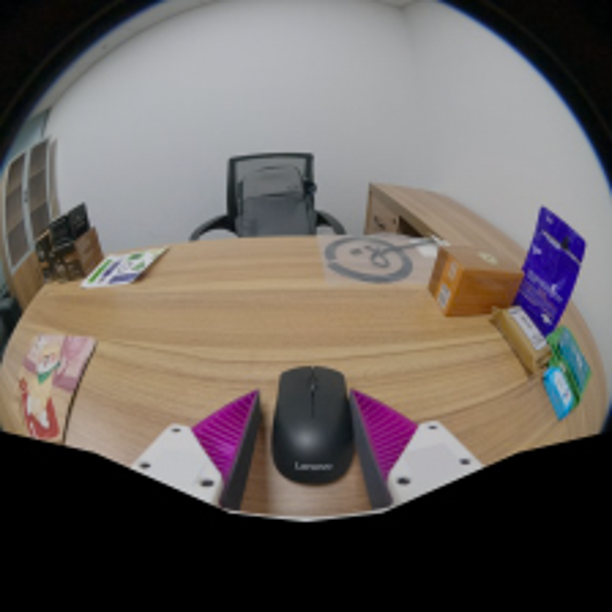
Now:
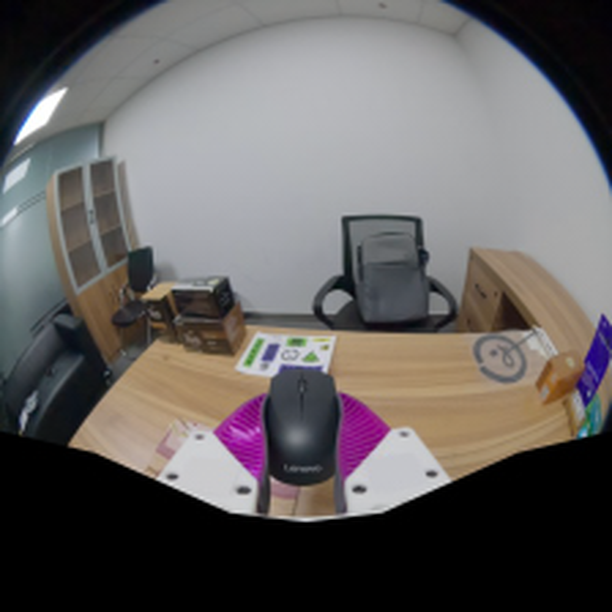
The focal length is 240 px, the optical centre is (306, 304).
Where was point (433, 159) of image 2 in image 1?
[339, 105]
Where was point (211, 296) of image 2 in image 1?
[66, 220]
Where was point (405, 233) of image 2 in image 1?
[290, 166]
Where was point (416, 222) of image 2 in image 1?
[307, 158]
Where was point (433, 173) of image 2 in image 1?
[337, 117]
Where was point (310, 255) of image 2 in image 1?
[206, 203]
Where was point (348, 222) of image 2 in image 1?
[235, 163]
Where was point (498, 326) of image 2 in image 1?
hidden
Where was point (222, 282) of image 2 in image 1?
[77, 208]
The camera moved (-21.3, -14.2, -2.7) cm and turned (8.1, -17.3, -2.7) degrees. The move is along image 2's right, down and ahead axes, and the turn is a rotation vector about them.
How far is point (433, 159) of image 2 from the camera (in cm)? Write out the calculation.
Same point in image 1: (339, 105)
Lens distortion: too large to triangulate
Depth by eye ≈ 115.3 cm
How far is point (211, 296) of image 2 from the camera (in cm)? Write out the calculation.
Same point in image 1: (66, 220)
Lens distortion: too large to triangulate
Depth by eye ≈ 46.8 cm
